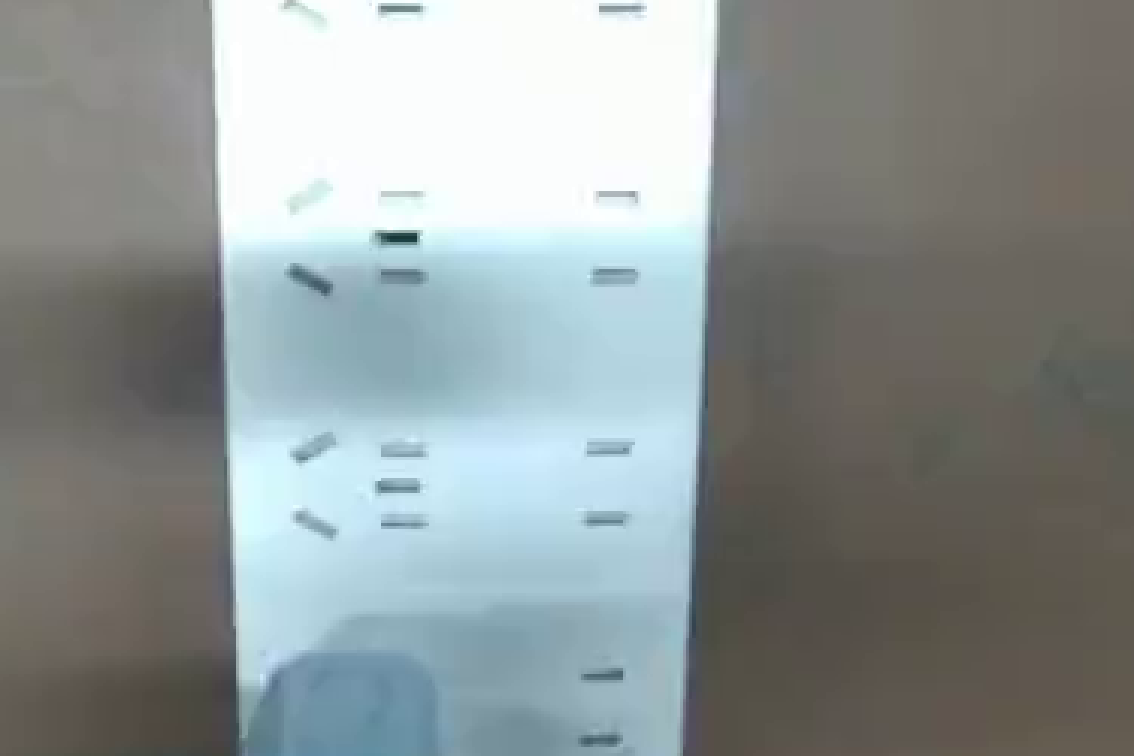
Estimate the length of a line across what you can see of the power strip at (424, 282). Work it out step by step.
Real size ~ 8.0 cm
Edges: (222, 282), (703, 282)
Apparent size = 703 - 222 = 481 px
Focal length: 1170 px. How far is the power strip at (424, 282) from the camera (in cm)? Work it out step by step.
Distance = focal length * real size / apparent size = 1170 * 8.0 / 481 = 19.5 cm
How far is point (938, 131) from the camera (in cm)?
20.9
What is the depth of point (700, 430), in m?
0.219
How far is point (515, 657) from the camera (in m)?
0.208
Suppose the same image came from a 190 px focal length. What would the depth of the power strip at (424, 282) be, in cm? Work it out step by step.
Distance = focal length * real size / apparent size = 190 * 8.0 / 481 = 3.2 cm
